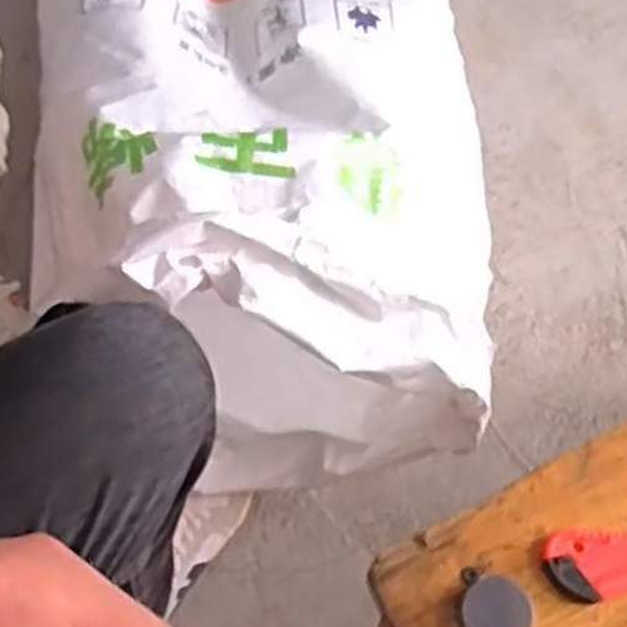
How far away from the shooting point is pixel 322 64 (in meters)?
0.912

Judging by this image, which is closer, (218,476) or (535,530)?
(535,530)

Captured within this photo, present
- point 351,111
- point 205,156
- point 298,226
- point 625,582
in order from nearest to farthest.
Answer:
point 625,582, point 298,226, point 205,156, point 351,111

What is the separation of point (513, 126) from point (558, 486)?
766mm

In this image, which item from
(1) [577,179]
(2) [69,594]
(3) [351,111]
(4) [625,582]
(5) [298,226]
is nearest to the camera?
(2) [69,594]

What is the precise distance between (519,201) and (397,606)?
0.755 meters

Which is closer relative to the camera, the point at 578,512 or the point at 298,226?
the point at 578,512

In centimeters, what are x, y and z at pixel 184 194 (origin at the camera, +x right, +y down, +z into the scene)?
(-9.8, -9.0, 72.8)

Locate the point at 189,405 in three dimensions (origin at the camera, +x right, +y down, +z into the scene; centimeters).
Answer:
(-6.3, 4.7, 49.3)

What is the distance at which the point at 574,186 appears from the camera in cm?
114.4

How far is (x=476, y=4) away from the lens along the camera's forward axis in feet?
4.072

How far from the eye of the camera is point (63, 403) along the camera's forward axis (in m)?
0.468

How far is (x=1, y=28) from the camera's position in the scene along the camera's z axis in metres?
1.117

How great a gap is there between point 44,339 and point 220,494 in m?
0.440

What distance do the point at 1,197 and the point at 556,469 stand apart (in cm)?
77.2

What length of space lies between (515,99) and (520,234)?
0.614ft

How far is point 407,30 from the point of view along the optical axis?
102.8cm

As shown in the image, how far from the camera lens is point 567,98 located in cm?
119.6

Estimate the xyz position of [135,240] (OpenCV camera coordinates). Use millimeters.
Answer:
(-124, -51, 671)

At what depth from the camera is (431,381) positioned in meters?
0.770

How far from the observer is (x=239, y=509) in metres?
0.926

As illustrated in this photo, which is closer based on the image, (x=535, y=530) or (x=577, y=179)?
(x=535, y=530)

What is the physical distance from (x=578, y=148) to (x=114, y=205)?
2.070 ft
